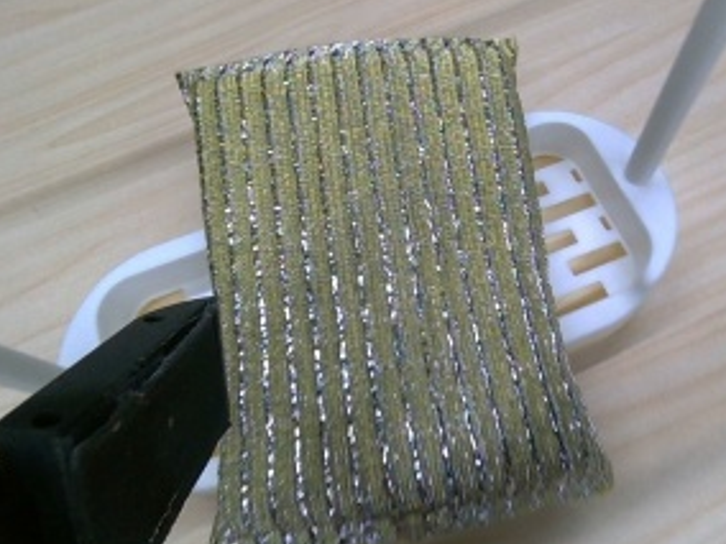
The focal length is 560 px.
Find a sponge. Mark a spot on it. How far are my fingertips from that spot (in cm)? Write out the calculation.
Where the fingertips would meet: at (482, 328), depth ≈ 11.4 cm
Sponge: at (387, 292), depth ≈ 12.9 cm
Ahead = object depth - fingertip depth = 12.9 - 11.4 = 1.5 cm
Right of the fingertips ≈ -2.1 cm
Down from the fingertips ≈ -0.7 cm
Straight-line distance = sqrt(ahead^2 + right^2 + down^2) = sqrt(1.5^2 + (-2.1)^2 + (-0.7)^2) = 2.7 cm
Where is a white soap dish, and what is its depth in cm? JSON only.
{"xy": [617, 226], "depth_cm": 16.0}
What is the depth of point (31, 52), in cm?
21.0
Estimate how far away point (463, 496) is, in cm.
11.7
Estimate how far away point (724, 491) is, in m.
0.147
